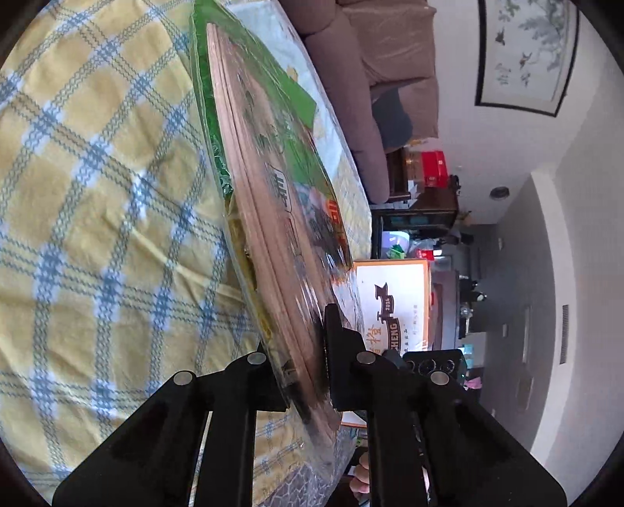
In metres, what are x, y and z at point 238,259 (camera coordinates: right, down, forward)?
(-0.028, 0.003, 0.090)

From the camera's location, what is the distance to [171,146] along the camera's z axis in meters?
0.083

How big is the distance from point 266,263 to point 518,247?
3.991 m

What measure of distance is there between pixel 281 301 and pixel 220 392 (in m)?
0.042

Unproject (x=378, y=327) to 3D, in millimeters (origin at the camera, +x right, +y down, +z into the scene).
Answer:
(119, 134, 398)

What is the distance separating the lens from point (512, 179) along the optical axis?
7.165 feet

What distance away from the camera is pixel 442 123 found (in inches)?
66.98

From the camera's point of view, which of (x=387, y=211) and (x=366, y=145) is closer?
(x=366, y=145)

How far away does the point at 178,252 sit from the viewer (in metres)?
0.090

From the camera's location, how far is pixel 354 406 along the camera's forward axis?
68 millimetres

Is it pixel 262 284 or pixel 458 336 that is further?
pixel 458 336

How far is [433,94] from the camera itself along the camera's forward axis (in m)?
1.176

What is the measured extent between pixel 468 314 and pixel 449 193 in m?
1.360

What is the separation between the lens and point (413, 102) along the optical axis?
1.234 m

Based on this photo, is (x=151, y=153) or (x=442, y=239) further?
(x=442, y=239)

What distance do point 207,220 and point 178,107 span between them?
5.7 centimetres

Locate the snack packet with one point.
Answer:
(269, 218)

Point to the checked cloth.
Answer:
(98, 195)

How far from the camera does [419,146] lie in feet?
6.715
